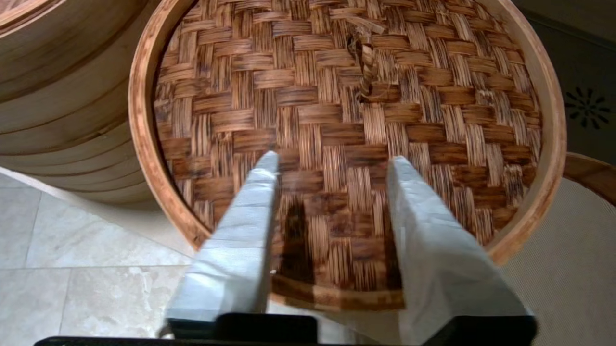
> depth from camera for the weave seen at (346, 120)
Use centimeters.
18.5 cm.
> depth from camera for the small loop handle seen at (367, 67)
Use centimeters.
19.1 cm.
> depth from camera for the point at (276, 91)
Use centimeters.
18.9 cm.
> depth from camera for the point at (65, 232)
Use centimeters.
138.4 cm.
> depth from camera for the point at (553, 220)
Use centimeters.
35.4 cm.
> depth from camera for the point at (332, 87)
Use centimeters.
19.0 cm.
